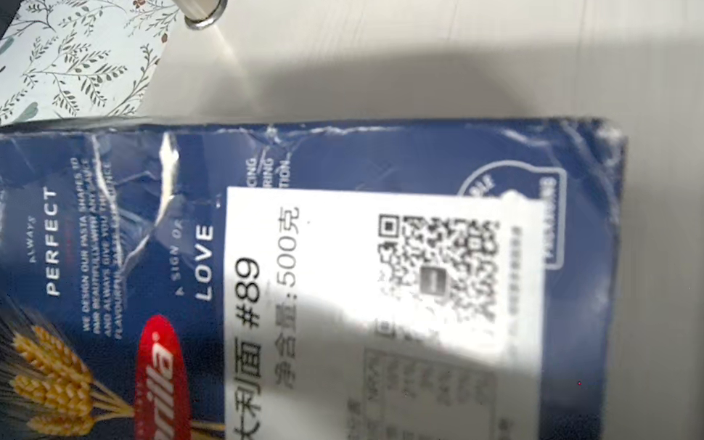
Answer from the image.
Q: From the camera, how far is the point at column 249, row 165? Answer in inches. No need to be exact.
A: 4 inches
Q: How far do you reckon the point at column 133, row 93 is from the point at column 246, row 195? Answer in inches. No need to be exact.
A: 14 inches
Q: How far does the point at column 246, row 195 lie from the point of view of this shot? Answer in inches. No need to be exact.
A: 4 inches
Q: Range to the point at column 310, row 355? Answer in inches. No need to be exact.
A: 4 inches
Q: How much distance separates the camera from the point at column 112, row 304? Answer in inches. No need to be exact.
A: 5 inches
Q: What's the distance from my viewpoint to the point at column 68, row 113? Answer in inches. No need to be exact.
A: 16 inches
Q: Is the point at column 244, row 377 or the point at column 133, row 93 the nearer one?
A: The point at column 244, row 377
